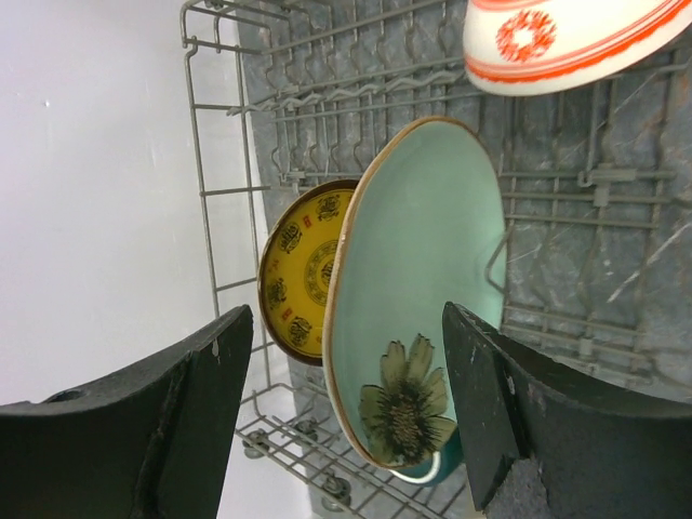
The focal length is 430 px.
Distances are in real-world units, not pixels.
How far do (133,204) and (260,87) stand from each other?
18.8 centimetres

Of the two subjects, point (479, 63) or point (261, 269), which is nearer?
point (479, 63)

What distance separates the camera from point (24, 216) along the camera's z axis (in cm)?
37.2

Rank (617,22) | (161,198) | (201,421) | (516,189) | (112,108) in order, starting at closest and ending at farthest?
(201,421) → (617,22) → (516,189) → (112,108) → (161,198)

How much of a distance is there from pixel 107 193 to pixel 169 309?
0.451ft

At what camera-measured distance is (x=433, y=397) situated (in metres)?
0.27

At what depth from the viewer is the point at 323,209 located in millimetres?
327

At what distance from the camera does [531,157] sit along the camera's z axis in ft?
0.97

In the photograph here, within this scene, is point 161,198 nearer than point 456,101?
No

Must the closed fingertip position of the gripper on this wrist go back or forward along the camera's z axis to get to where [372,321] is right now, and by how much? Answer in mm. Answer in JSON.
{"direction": "forward", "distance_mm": 68}

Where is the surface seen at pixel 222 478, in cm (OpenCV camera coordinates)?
(-3.5, 5.9, 11.4)

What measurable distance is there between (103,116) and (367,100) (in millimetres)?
262

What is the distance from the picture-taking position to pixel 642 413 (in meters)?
0.05

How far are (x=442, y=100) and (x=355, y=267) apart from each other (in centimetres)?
19.9

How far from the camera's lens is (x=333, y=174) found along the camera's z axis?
16.58 inches

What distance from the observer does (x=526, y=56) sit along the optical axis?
19.4 centimetres

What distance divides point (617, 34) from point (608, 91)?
3.77 inches

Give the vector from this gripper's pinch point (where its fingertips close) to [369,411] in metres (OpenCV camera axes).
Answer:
(0.011, 0.060, 0.071)

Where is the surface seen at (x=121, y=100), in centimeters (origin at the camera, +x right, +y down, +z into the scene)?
(-23.4, -16.3, 42.6)

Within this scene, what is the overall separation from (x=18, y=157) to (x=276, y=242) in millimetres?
258

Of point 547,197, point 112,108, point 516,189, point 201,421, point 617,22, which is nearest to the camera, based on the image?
point 201,421

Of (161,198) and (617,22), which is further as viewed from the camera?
(161,198)

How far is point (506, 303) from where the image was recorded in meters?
0.33

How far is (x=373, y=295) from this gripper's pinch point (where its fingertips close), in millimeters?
66

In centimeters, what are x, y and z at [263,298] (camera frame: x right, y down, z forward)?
(-6.4, 2.7, 30.7)

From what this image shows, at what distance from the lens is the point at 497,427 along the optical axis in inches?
3.71

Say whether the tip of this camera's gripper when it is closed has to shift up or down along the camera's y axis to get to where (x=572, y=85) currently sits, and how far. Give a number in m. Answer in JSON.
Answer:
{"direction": "up", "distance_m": 0.098}
